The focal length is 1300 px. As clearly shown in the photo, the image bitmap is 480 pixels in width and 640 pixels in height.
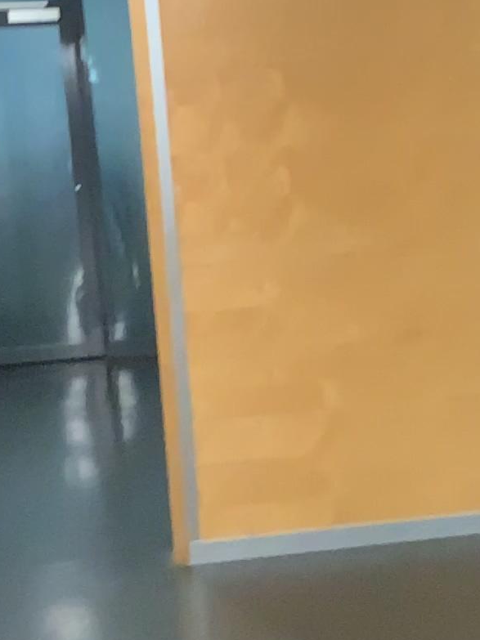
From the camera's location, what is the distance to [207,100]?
13.0ft

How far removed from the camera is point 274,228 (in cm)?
405

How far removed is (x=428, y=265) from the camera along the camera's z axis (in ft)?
13.5

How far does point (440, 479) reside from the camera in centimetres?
424

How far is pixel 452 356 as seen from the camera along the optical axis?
13.7 ft

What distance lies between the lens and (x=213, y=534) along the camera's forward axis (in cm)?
421

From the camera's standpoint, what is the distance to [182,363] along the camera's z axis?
161 inches
